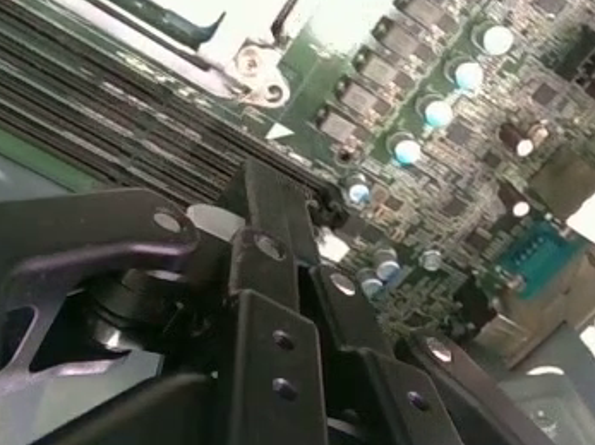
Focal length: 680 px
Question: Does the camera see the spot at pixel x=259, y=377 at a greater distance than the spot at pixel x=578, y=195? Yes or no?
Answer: No.

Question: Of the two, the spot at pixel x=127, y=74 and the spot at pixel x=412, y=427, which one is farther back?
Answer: The spot at pixel x=127, y=74.

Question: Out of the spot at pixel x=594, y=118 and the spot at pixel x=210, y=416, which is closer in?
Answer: The spot at pixel x=210, y=416.

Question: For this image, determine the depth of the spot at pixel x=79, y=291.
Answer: 10.8 centimeters.

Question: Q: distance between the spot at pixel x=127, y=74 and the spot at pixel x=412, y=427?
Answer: 15.1 centimeters.

